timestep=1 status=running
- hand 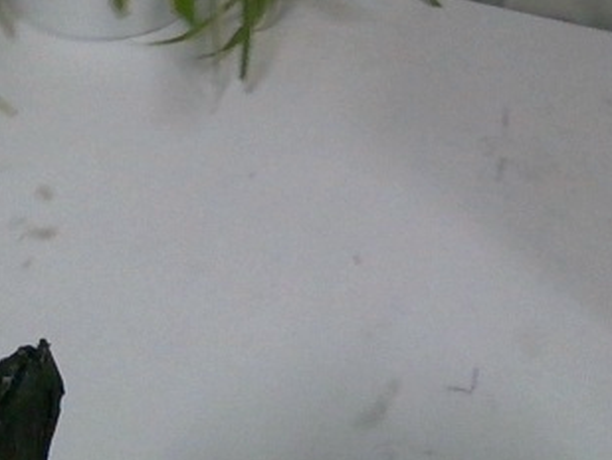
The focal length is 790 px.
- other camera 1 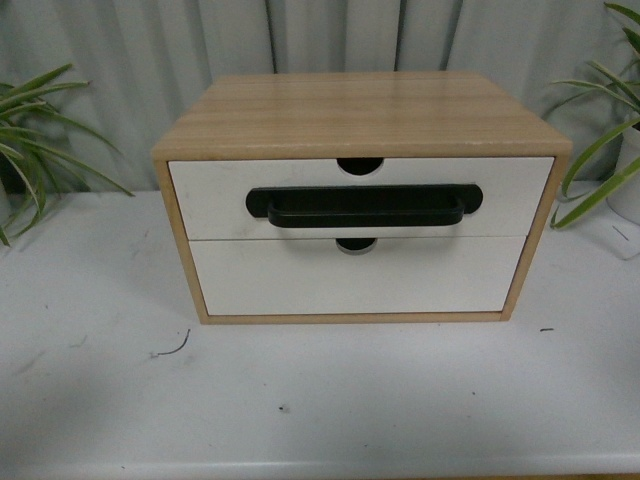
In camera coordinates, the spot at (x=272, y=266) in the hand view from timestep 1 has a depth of 41.5 cm.
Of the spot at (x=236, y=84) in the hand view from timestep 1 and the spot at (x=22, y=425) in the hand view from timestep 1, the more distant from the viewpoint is the spot at (x=236, y=84) in the hand view from timestep 1.
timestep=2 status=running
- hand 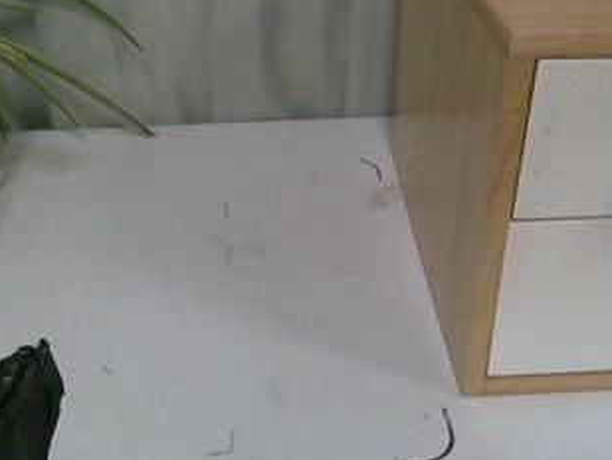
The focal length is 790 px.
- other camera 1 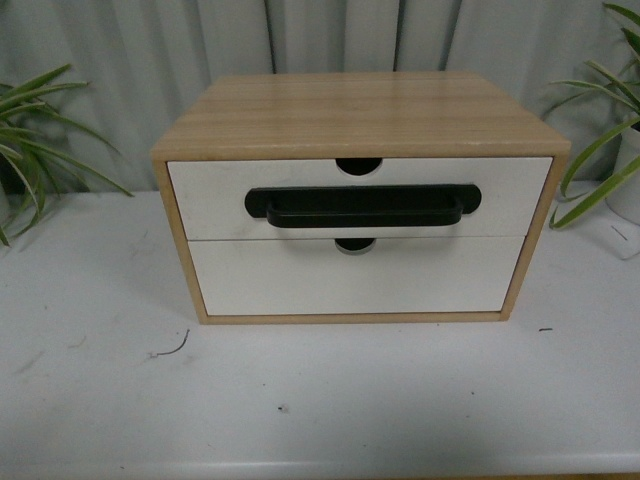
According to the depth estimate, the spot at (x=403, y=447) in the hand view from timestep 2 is 40.0 cm from the camera.
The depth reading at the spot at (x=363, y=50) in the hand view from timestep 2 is 63.2 cm.
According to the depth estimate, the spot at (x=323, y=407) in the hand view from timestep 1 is 36.3 cm from the camera.
